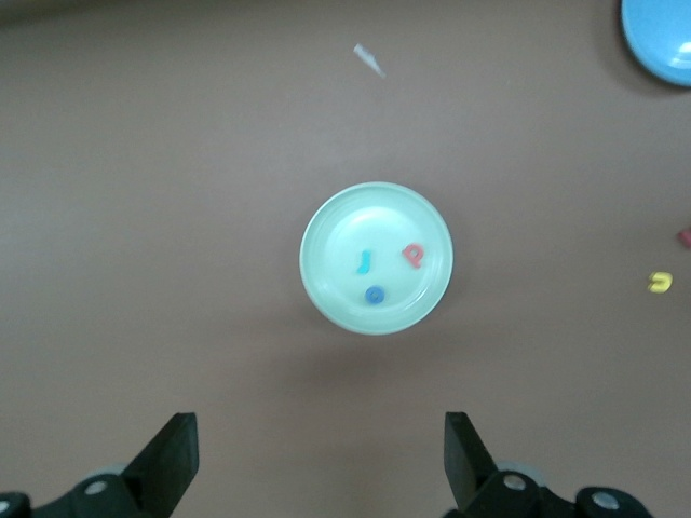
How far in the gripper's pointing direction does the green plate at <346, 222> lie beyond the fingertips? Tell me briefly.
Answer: Looks like 0.400 m.
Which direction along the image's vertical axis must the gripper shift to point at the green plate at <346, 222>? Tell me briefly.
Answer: Direction: up.
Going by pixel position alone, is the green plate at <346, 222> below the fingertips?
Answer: No.
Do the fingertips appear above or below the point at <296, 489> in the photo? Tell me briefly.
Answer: In the photo, the fingertips are above the point at <296, 489>.
